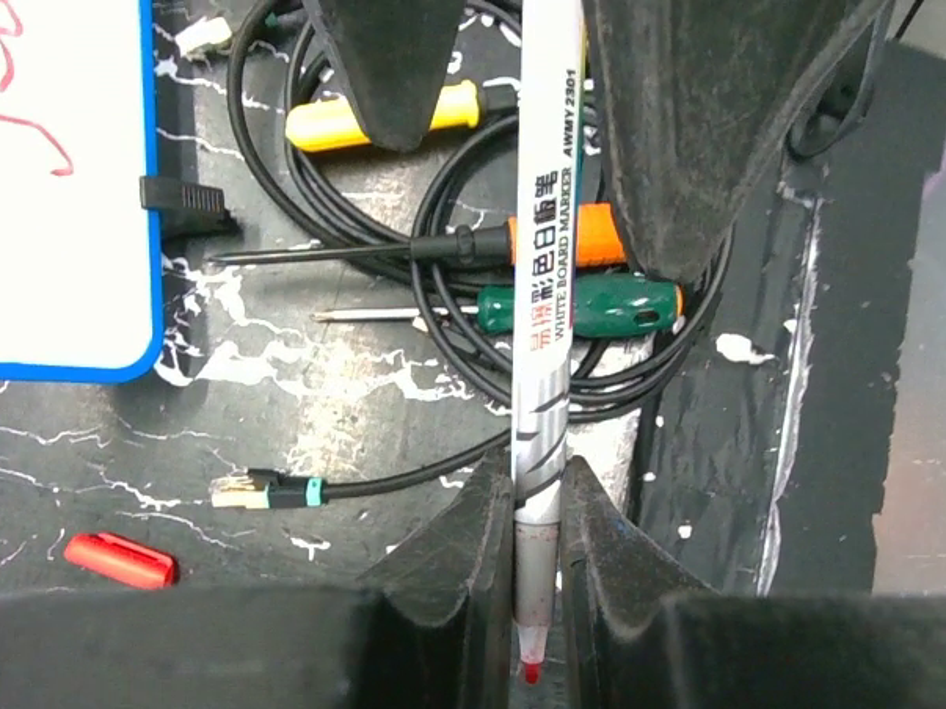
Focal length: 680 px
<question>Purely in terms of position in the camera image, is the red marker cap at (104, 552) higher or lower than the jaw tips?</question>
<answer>In the camera image, the red marker cap at (104, 552) appears lower than the jaw tips.</answer>
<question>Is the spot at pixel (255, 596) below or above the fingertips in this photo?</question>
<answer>In the photo, the spot at pixel (255, 596) is below the fingertips.</answer>
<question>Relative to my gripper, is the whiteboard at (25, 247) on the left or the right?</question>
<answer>That's left.</answer>
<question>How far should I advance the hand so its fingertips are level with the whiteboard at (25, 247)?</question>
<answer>4.0 inches along the approach axis.</answer>
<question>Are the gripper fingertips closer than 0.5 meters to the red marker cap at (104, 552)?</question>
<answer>yes</answer>
